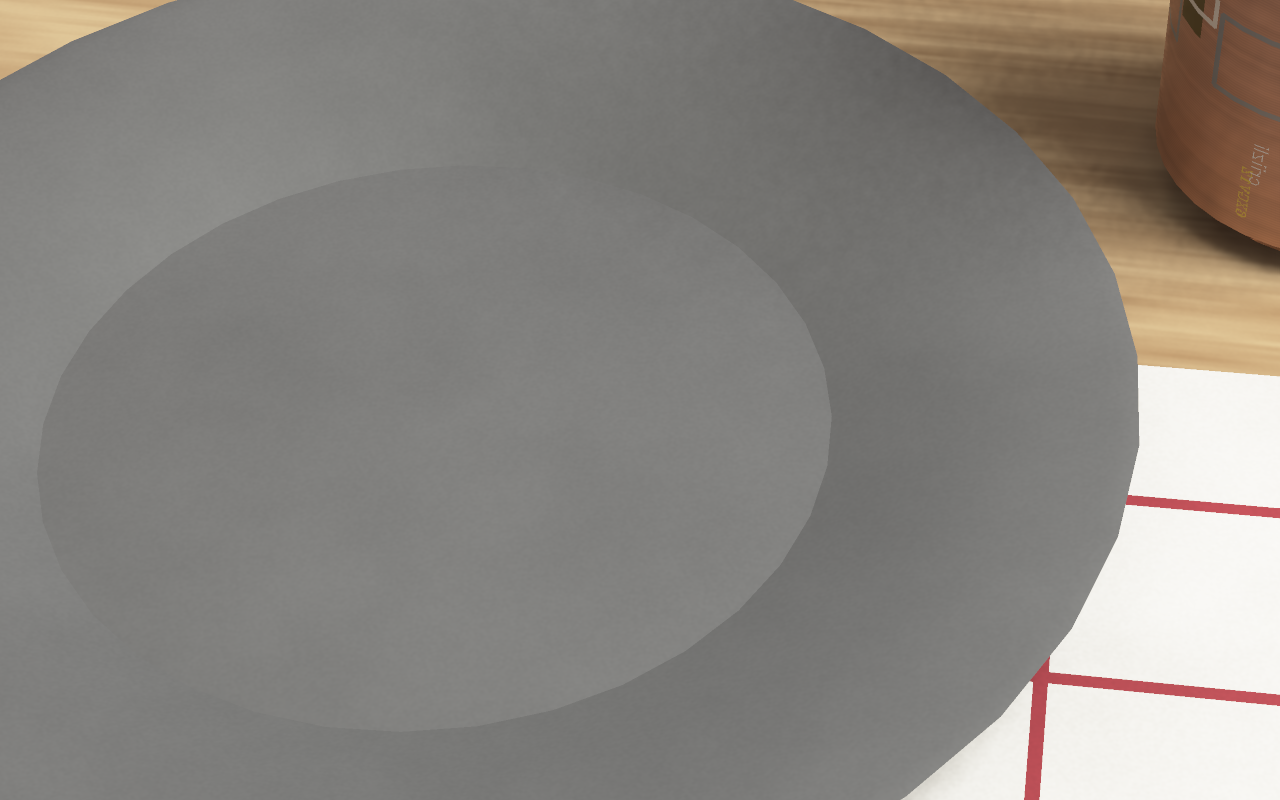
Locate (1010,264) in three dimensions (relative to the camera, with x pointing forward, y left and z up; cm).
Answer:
(45.3, -6.0, 2.2)

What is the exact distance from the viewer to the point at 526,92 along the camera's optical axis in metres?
0.50

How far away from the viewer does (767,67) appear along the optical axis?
493 millimetres

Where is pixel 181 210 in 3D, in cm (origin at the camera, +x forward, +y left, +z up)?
(48.3, 8.0, 3.3)

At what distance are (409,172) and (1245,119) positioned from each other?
0.475ft

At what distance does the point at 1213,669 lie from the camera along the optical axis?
1.342ft

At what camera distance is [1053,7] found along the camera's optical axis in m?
0.53

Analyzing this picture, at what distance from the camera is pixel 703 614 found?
16.34 inches

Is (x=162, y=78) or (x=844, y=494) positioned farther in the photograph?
(x=162, y=78)

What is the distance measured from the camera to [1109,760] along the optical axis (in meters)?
0.40

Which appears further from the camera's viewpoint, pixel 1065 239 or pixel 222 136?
pixel 222 136

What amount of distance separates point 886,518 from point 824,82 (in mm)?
100

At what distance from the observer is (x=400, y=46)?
50.4cm

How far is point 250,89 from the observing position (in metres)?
0.50

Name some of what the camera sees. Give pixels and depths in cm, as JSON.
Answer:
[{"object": "plate", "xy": [533, 406], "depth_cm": 44.8}]

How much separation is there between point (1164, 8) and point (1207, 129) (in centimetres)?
6.8

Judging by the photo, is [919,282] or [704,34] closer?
[919,282]

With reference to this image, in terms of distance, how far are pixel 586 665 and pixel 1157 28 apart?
187 mm
